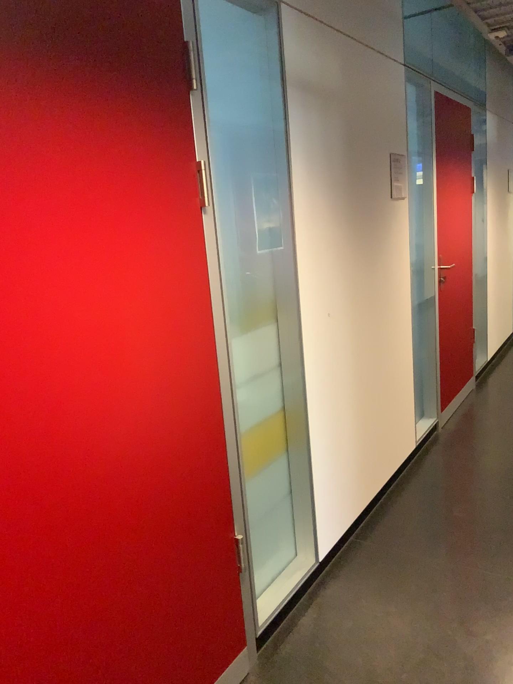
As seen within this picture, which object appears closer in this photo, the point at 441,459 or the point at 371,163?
the point at 371,163

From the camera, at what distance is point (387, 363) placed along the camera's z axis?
289 cm

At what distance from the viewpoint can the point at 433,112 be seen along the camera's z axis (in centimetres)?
344

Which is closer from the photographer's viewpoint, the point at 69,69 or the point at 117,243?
the point at 69,69

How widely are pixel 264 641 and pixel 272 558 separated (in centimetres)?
29

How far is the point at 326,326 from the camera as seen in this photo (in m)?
2.26

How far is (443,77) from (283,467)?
276 centimetres

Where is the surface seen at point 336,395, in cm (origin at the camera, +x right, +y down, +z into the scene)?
(34, 25, 238)

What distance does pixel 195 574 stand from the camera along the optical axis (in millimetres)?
1633

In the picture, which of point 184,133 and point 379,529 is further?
point 379,529

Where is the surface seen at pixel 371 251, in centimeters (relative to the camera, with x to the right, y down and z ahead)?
(54, -39, 265)

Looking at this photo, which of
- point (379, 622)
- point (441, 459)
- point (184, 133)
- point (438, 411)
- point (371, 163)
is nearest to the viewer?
point (184, 133)

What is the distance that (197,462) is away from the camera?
64.0 inches

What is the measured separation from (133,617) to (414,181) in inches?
104

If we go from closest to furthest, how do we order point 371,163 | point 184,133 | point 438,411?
1. point 184,133
2. point 371,163
3. point 438,411

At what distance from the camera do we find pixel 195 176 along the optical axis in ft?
5.08

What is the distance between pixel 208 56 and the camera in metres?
1.70

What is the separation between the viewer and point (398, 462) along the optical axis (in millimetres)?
3086

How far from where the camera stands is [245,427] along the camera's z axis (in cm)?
202

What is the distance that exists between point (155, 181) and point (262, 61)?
80cm

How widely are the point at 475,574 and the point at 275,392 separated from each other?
1084 mm

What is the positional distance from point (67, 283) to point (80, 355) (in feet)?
0.53

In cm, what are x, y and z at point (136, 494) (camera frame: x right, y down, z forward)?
(-30, 40, 141)
